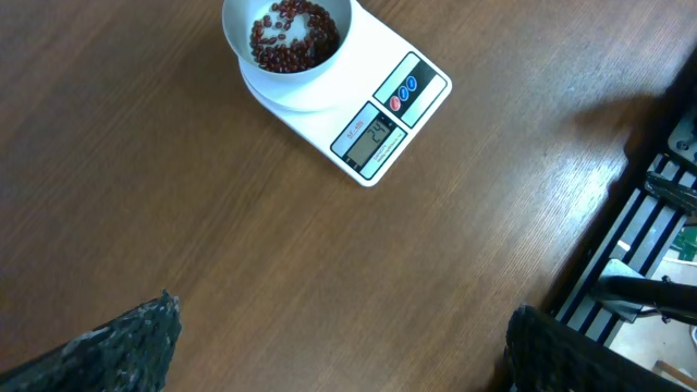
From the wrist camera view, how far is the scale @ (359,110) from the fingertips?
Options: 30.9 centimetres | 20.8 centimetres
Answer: 30.9 centimetres
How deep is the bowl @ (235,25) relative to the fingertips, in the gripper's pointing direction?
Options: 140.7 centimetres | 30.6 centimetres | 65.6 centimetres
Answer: 30.6 centimetres
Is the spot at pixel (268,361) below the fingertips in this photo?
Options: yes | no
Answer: yes
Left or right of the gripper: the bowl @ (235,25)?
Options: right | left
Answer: left
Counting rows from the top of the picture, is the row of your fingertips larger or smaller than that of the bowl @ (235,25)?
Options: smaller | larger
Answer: larger
